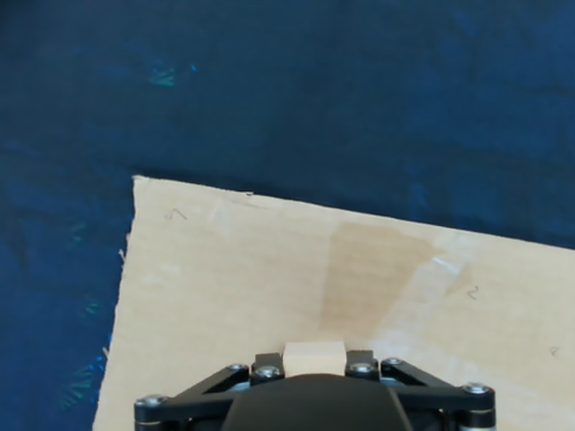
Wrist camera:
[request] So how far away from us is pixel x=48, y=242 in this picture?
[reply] roughly 0.299 m
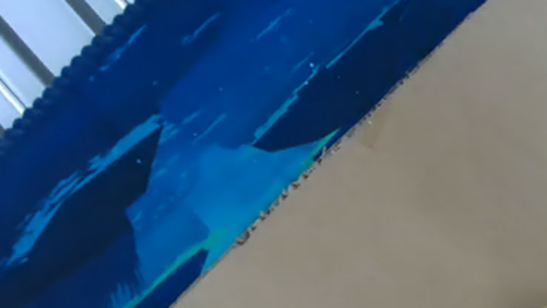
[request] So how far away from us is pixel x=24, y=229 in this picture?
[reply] roughly 0.381 m
